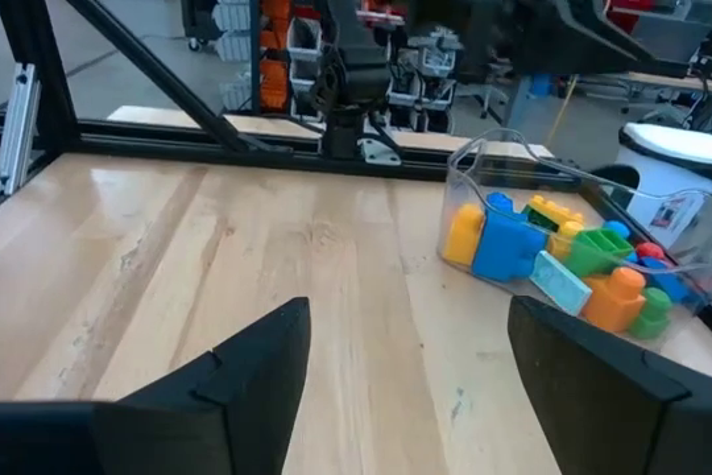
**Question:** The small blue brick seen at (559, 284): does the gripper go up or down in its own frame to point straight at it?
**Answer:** down

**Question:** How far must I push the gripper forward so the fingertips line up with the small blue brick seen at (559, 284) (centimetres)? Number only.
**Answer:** 27

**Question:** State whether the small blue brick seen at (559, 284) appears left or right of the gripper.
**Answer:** right

